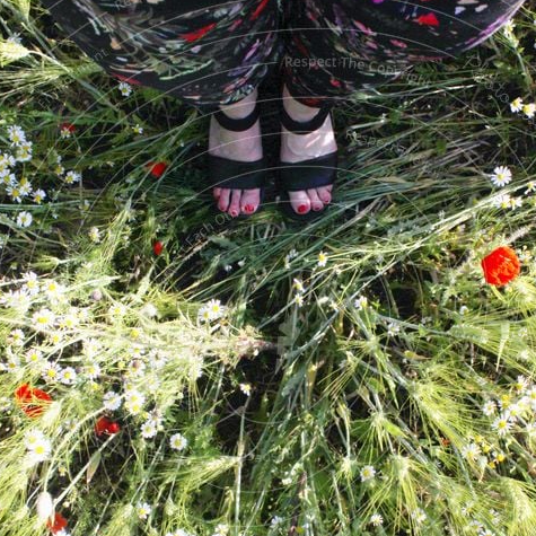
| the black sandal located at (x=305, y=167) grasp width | 0.3 ft |
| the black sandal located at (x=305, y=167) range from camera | 4.1 ft |
